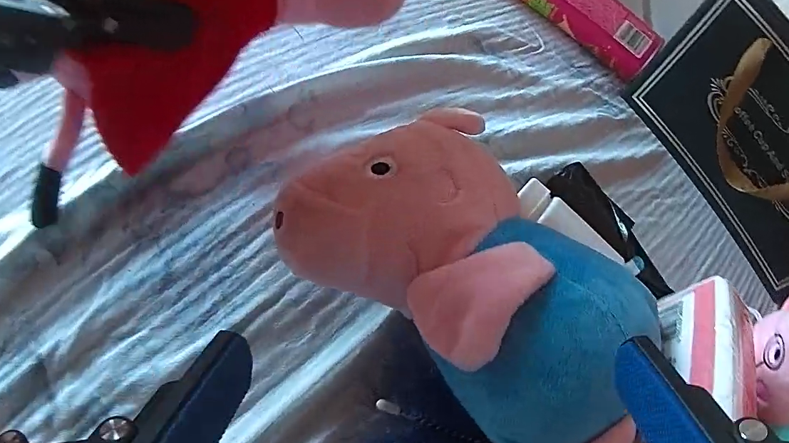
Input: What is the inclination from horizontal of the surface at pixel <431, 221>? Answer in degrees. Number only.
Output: 20
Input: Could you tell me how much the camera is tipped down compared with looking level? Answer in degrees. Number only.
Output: 59
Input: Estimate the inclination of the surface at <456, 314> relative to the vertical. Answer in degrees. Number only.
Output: 43
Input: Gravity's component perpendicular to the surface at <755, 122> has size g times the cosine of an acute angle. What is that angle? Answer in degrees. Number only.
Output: 89
